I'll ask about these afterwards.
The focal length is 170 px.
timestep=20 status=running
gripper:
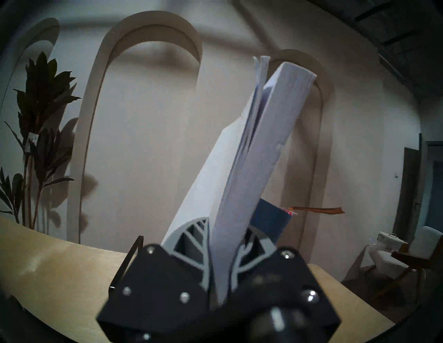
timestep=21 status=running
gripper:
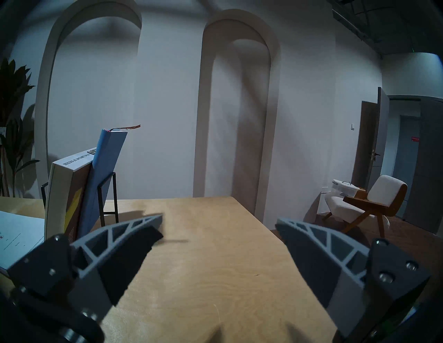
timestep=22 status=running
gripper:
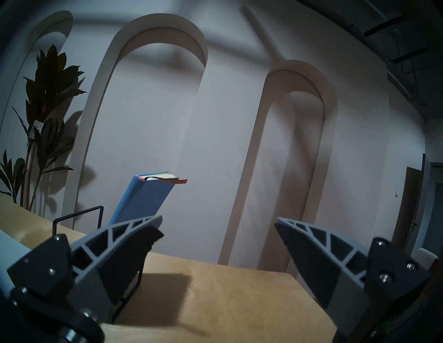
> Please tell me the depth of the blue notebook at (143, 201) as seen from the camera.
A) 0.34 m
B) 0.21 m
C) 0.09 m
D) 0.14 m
B)
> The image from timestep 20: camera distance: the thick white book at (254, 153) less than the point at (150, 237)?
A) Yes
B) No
A)
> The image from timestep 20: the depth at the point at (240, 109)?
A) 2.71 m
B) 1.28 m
B)
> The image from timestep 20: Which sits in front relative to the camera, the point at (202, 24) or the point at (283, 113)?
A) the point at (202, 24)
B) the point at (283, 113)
B)
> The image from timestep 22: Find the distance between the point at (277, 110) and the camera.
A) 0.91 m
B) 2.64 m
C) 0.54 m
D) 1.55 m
D)
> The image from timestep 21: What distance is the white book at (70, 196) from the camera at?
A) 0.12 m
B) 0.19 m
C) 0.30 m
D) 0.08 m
B)
